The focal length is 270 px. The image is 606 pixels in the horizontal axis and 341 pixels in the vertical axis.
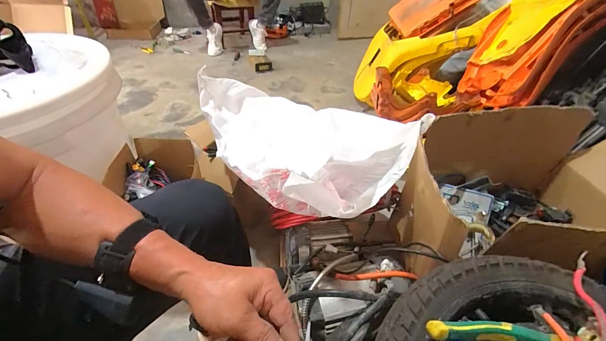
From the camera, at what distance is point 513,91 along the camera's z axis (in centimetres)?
102.3

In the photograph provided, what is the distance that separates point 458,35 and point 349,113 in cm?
88.7

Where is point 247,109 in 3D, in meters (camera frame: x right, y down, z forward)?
(-0.144, -0.157, 0.711)

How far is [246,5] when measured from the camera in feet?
6.242

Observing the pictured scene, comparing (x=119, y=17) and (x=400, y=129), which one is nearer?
(x=400, y=129)

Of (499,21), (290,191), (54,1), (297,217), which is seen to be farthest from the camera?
(54,1)

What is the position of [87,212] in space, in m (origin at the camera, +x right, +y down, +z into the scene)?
(-0.223, 0.043, 0.284)

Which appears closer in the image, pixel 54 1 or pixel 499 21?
pixel 499 21

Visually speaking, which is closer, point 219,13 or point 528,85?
point 528,85

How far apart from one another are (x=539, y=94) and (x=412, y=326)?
114.0cm

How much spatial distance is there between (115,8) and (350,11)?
1832 mm

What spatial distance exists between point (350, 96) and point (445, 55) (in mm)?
540

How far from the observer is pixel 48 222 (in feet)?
0.893

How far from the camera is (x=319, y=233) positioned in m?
0.696

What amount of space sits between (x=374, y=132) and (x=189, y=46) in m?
1.895

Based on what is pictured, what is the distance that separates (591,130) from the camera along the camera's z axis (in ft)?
3.052

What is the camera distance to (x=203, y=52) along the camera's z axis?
204.0cm

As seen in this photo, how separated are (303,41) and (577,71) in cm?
177.1

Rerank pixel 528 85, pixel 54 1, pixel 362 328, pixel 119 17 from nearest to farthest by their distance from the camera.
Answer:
pixel 362 328
pixel 528 85
pixel 54 1
pixel 119 17

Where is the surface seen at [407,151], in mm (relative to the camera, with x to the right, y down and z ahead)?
(215, -38, 564)

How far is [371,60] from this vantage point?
58.49 inches

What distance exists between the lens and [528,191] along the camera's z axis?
77.0 cm

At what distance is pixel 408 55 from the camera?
132.7cm
